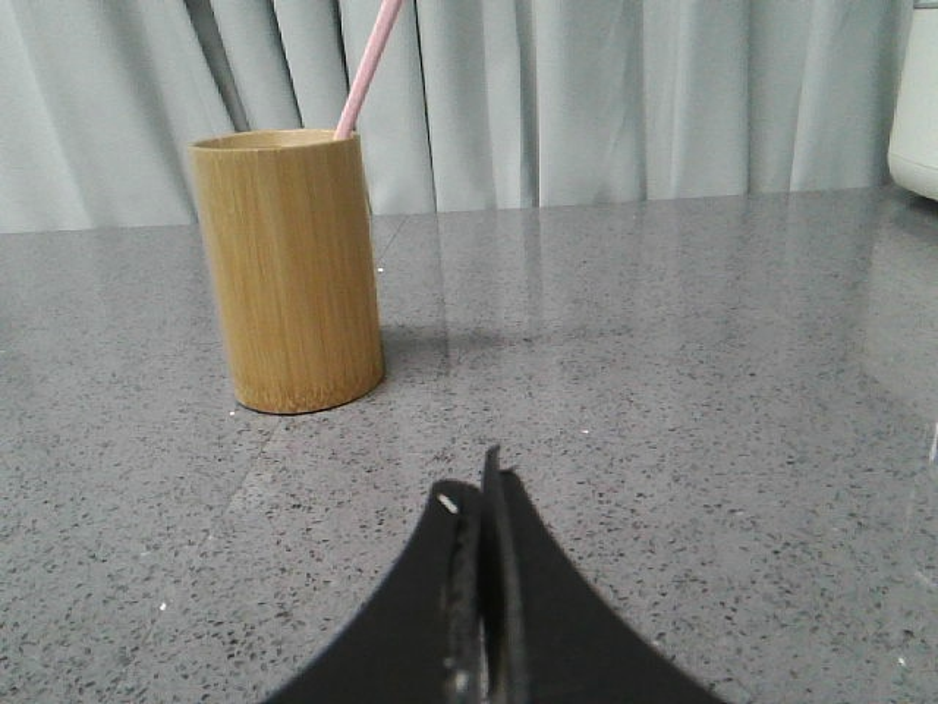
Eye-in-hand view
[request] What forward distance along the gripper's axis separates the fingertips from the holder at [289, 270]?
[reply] Along the gripper's pointing direction, the holder at [289, 270] lies ahead of the fingertips by 22.7cm.
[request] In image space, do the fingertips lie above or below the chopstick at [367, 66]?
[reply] In the image, the fingertips are below the chopstick at [367, 66].
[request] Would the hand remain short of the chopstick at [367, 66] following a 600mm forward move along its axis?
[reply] No.
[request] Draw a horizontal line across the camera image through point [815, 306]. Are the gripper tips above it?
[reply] No.
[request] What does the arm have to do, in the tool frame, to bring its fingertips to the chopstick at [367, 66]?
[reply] The TCP reaches the chopstick at [367, 66] after a tool-frame translation of 5.0cm left, 6.9cm up and 25.9cm forward.
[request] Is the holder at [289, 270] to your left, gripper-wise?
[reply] Yes.
